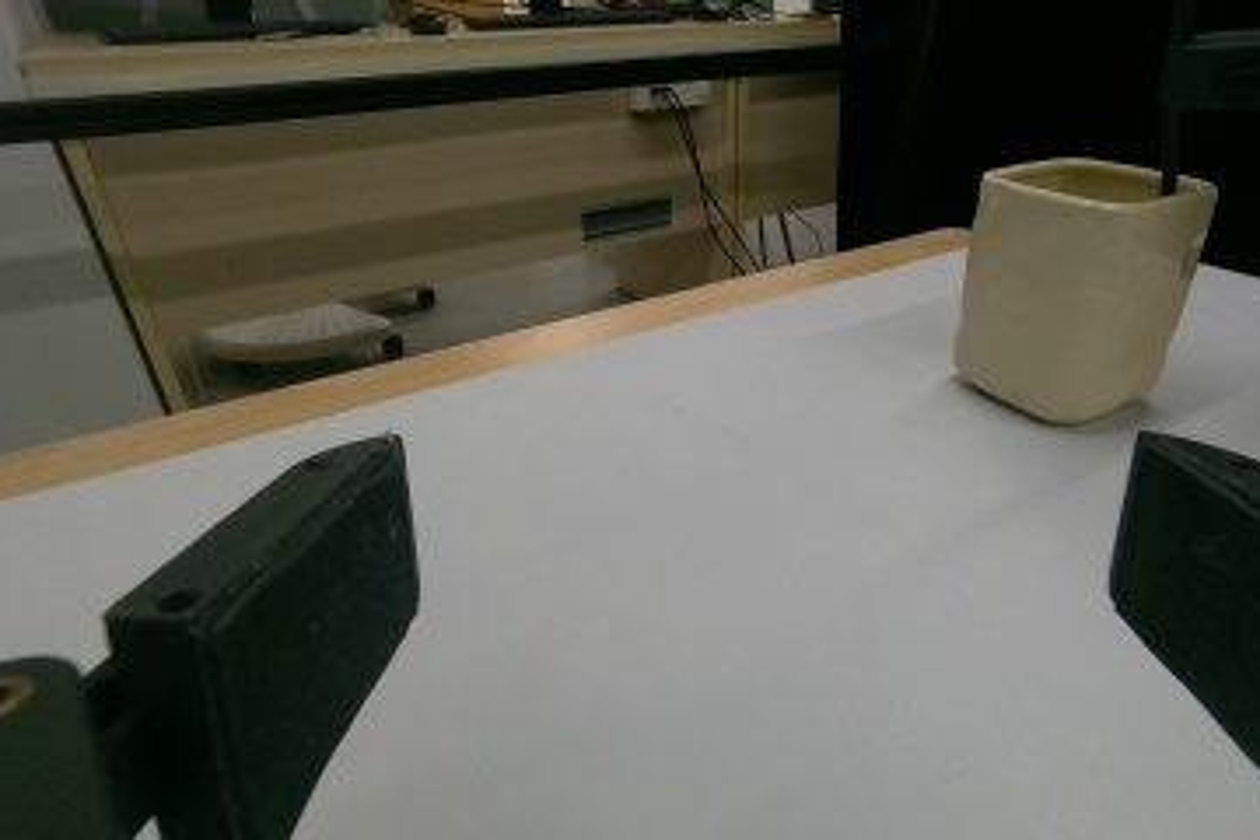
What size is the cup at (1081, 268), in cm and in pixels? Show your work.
Physical size ≈ 13.3 cm
Edges: (1049, 422), (1105, 161)
Size in pixels = √((1105 - 1049)² + (422 - 161)²) = 267 px
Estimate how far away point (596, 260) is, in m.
2.37
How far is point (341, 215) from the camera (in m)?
1.27
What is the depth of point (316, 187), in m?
1.23
